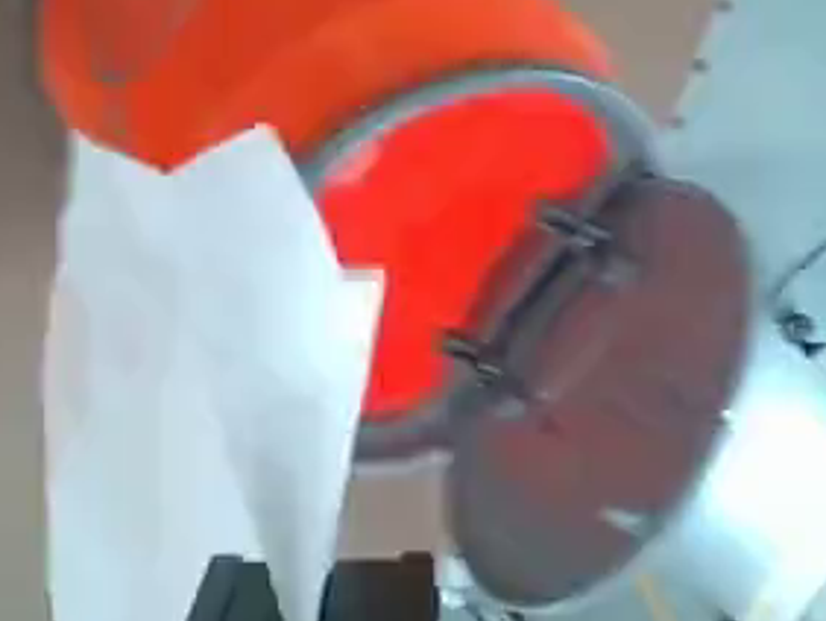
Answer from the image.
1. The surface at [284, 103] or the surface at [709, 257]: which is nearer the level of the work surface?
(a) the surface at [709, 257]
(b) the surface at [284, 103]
(b)
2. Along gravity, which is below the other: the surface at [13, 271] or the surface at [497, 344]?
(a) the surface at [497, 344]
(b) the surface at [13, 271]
(b)
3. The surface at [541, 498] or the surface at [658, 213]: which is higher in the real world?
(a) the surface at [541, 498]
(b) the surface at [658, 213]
(a)
